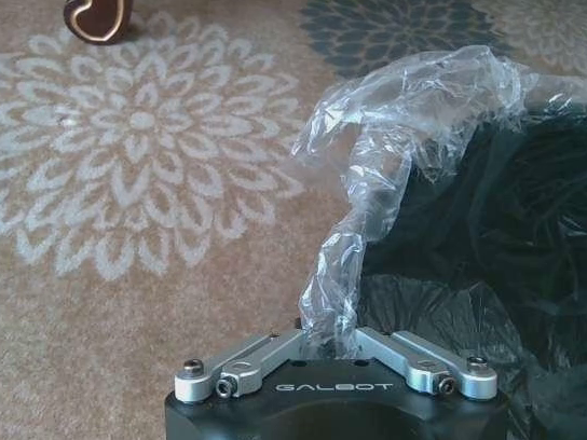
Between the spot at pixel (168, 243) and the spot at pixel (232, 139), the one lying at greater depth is the spot at pixel (232, 139).
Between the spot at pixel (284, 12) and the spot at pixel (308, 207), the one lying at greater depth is the spot at pixel (284, 12).
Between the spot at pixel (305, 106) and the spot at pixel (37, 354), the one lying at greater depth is the spot at pixel (305, 106).
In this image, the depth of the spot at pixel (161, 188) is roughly fifty-one centimetres.
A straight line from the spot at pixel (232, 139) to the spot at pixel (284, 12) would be twenty-nine centimetres long.
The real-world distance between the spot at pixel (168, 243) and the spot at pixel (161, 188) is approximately seven centimetres.
